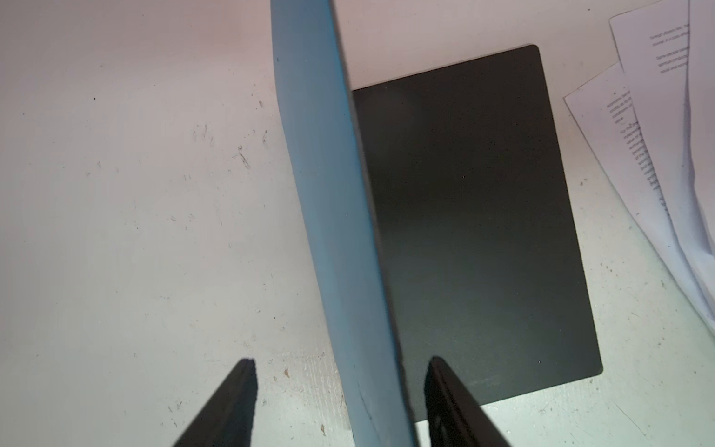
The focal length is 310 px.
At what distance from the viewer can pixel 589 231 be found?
323 mm

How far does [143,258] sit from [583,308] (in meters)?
0.431

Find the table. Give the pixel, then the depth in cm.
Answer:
(79,170), 27.6 cm

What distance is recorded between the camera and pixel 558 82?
310mm

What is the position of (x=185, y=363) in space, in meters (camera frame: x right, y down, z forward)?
(-0.169, 0.127, 0.300)

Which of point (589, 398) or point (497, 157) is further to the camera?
point (589, 398)

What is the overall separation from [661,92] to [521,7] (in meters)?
0.158

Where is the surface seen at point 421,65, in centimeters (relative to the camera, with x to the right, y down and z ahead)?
(6.0, -14.3, 29.6)

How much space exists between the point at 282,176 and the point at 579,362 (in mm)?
338

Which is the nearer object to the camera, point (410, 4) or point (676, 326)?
point (410, 4)

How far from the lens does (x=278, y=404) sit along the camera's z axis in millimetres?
311

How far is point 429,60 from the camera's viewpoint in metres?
0.296

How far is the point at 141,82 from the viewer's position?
274 mm

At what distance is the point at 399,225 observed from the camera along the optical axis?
1.002ft

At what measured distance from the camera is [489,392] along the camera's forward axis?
32.7 centimetres

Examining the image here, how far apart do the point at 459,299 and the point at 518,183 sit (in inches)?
4.70

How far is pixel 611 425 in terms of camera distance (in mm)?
343
